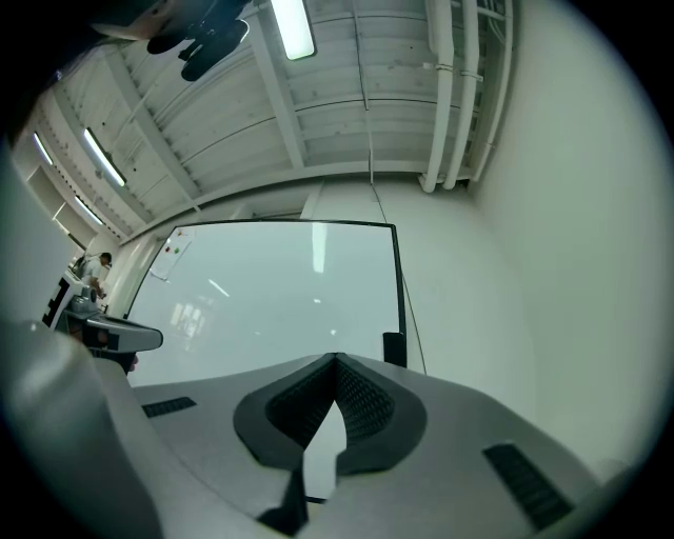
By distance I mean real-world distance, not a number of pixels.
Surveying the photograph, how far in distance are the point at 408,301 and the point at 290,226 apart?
66.0cm

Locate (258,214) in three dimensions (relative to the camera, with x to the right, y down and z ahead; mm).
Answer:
(-944, -706, 1744)

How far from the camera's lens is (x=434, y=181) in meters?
1.11

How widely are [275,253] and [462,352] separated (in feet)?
3.04

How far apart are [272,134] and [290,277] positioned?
1.63 m

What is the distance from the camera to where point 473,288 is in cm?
74.3

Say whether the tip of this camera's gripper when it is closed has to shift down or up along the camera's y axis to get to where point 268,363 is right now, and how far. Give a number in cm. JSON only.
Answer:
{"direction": "down", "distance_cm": 18.4}

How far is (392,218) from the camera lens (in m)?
1.11

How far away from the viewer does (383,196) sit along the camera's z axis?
127.5 cm

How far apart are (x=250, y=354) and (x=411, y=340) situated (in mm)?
649

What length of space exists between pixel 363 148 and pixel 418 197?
704 millimetres

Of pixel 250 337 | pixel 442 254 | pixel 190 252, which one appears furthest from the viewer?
pixel 442 254

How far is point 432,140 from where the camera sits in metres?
1.11

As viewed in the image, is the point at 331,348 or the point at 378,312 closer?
the point at 331,348

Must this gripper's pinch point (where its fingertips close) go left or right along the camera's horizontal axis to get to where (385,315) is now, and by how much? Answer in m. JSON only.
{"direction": "right", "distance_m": 0.143}

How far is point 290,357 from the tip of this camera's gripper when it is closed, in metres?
0.33

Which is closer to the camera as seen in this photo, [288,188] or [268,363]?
[268,363]

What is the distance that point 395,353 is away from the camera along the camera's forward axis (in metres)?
0.34

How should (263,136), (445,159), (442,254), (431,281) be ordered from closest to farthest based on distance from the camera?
(431,281)
(442,254)
(445,159)
(263,136)

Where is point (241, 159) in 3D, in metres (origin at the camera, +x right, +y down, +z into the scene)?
(-1.079, -1.287, 1.423)

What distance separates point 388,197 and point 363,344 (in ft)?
4.13

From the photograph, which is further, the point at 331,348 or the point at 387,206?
the point at 387,206

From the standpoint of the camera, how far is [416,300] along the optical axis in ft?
2.51

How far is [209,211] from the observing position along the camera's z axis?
67.17 inches

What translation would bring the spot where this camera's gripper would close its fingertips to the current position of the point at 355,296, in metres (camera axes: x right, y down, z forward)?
(0.061, 0.016, 0.353)

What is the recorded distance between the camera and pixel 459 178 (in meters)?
1.06

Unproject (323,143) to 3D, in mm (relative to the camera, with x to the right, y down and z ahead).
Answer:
(-127, -1250, 1292)
